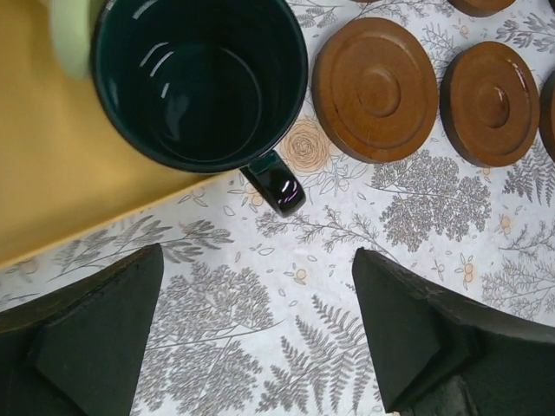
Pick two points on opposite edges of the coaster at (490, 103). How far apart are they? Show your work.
Actual size ≈ 10.8 cm
Edge pixels: (489, 42), (489, 165)
Size in pixels = 165 - 42 = 123 px
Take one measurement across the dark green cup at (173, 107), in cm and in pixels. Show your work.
Actual size ≈ 7.9 cm
Edge pixels: (104, 107), (300, 107)
Size in pixels = 300 - 104 = 196 px
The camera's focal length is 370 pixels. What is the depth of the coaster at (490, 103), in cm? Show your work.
Depth = focal length · actual size / size in pixels = 370 · 10.8 / 123 = 32.5 cm
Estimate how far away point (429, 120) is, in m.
0.30
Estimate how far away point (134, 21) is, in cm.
15.9
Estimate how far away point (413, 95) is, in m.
0.29
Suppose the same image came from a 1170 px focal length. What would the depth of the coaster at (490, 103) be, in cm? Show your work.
Depth = focal length · actual size / size in pixels = 1170 · 10.8 / 123 = 102.7 cm
